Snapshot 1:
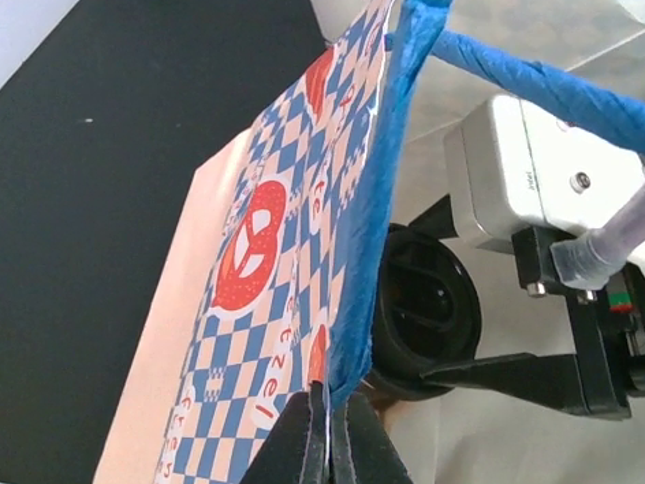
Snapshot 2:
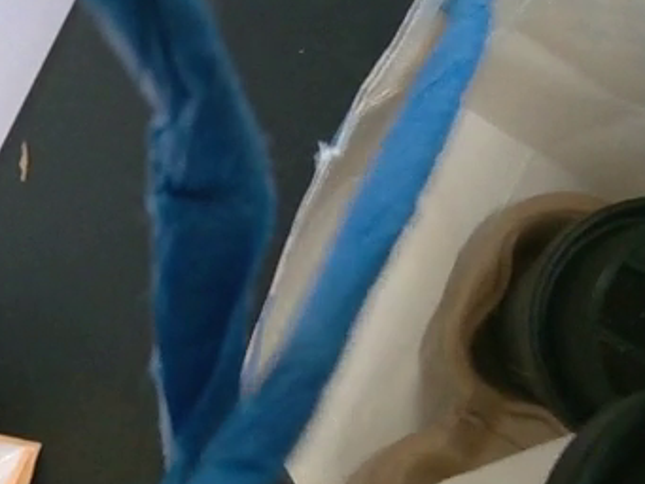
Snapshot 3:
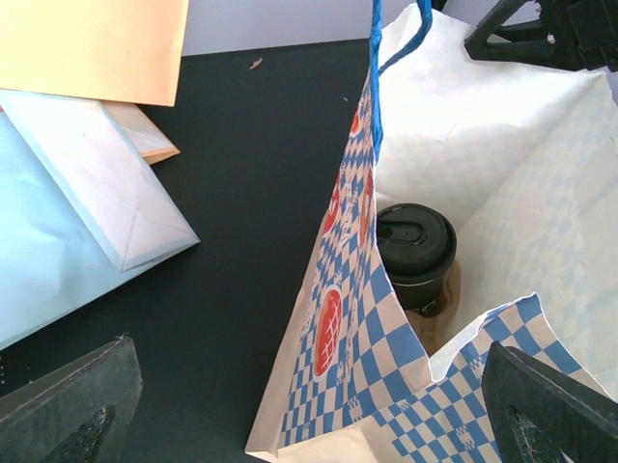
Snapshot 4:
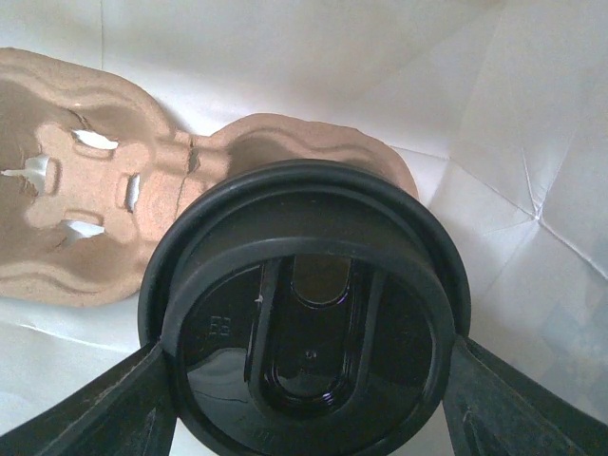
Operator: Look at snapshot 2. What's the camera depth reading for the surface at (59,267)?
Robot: 21.7 in
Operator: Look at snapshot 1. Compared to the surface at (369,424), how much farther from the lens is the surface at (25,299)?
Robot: 15.9 in
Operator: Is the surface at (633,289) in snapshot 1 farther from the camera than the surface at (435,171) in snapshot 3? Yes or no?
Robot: no
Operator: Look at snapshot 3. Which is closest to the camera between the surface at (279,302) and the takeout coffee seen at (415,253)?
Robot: the takeout coffee seen at (415,253)
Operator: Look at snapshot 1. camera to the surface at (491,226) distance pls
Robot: 6.0 in
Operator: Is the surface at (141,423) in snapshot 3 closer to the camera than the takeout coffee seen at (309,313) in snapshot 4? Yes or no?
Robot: no
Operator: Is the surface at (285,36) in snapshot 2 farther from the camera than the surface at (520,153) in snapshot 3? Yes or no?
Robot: yes
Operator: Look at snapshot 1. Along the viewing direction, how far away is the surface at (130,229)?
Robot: 19.6 in
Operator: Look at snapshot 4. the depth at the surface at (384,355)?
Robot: 3.4 in
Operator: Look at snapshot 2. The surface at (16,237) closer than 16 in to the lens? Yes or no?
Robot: no
